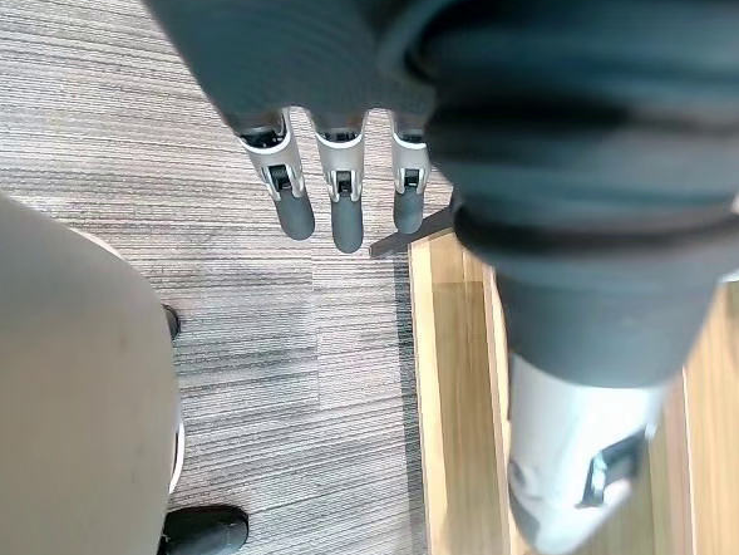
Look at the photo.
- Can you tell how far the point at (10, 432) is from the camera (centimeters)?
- approximately 10.1 centimeters
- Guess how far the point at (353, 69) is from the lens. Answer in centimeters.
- approximately 6.8 centimeters
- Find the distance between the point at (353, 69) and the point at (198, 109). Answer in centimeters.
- approximately 53.8 centimeters
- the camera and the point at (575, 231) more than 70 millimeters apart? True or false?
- false
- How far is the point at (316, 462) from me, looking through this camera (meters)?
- approximately 0.543 meters
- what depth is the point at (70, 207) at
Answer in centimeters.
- approximately 46.0 centimeters
